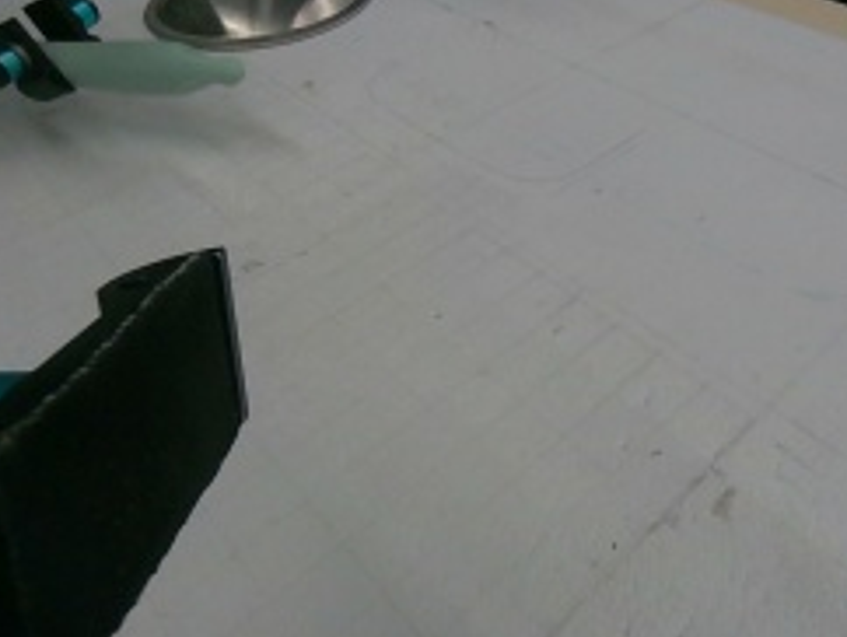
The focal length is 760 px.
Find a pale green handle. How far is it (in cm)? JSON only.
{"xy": [166, 68], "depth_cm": 35.3}
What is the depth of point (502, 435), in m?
0.24
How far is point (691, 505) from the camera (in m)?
0.21
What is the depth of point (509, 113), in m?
0.38
